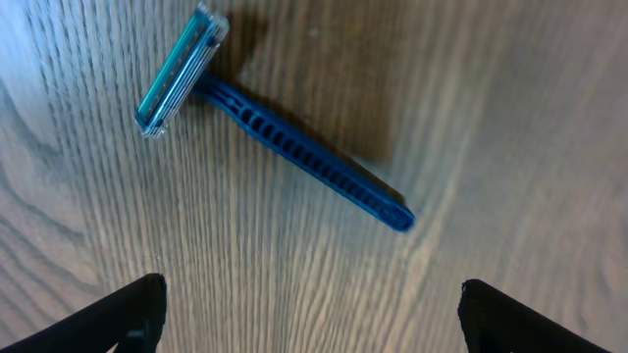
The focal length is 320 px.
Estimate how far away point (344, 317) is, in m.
0.174
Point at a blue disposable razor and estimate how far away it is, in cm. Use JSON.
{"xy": [182, 76], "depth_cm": 9.3}
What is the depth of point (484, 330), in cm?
8.2
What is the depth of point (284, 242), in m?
0.147
